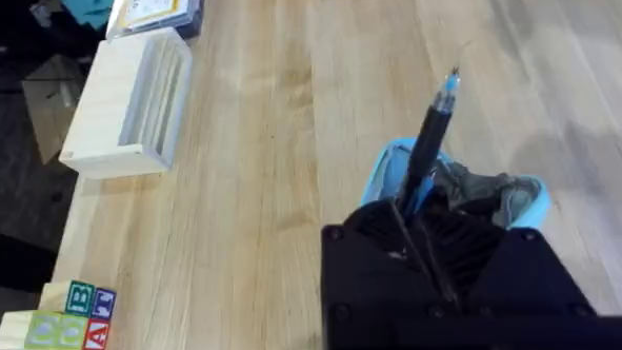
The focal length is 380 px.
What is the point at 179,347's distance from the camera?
362 mm

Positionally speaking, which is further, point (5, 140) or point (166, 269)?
point (5, 140)

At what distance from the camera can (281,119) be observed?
0.455 m

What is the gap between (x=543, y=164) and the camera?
0.350 meters

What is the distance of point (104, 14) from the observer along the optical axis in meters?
2.048

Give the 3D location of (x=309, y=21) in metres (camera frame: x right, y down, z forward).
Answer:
(-0.001, -0.206, 0.520)

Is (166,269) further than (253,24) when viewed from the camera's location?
No

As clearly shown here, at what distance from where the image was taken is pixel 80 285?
366 millimetres

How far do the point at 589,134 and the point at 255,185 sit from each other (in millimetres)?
331

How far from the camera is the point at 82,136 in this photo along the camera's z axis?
0.454 m

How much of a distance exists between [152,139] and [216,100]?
9.5 centimetres

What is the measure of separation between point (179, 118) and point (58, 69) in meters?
2.080

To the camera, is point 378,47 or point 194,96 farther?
point 194,96

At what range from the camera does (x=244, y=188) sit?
42.5 cm

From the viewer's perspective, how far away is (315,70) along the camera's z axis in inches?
18.78

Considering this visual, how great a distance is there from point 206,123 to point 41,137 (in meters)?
1.828

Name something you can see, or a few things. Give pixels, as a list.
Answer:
- pen (429, 132)

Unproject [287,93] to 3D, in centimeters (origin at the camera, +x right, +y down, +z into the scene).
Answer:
(-2.8, -10.0, 47.2)
